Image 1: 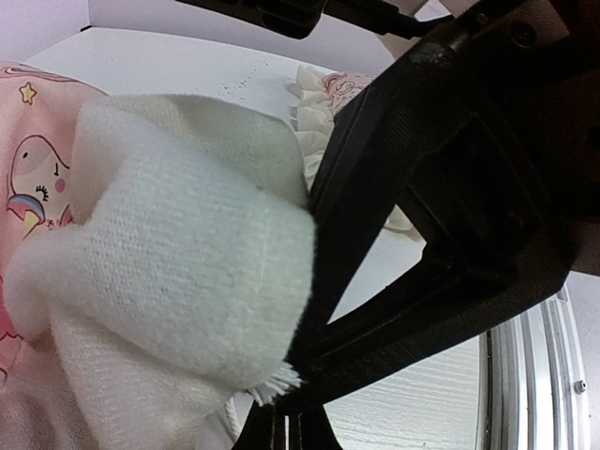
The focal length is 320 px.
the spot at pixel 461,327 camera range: 6.0cm
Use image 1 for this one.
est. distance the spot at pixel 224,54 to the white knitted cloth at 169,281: 47.1cm
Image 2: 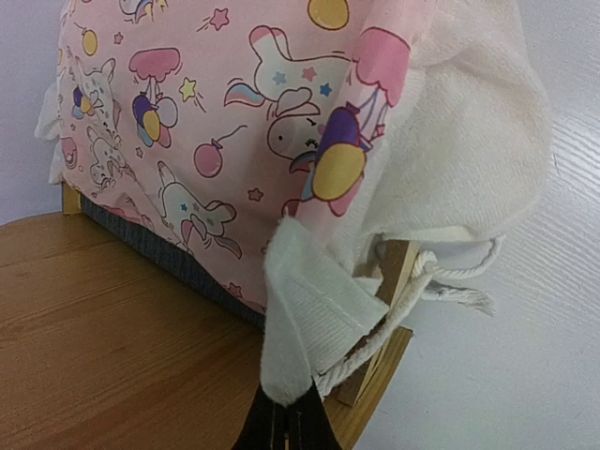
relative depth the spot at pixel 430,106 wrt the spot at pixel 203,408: -6.4cm
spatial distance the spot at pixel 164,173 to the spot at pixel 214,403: 13.6cm
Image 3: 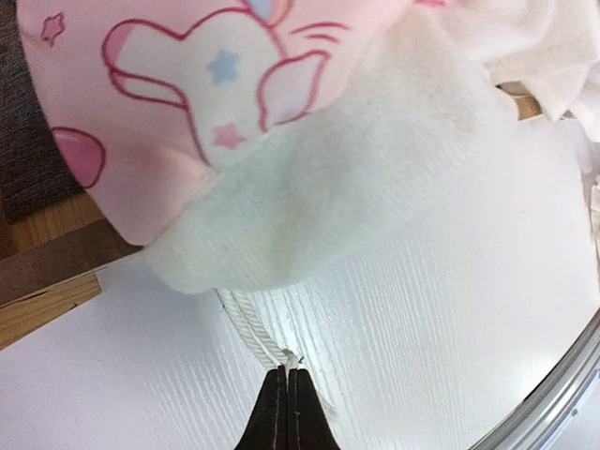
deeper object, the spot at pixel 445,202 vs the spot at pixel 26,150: the spot at pixel 445,202
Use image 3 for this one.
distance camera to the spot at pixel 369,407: 18.1cm
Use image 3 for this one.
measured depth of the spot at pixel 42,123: 6.9cm
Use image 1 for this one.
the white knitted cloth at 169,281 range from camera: 5.5cm
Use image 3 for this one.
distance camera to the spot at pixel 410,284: 19.5cm
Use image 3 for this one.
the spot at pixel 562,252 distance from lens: 25.8cm
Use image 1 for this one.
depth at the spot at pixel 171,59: 40.7cm
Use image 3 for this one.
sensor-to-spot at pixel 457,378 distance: 20.4cm
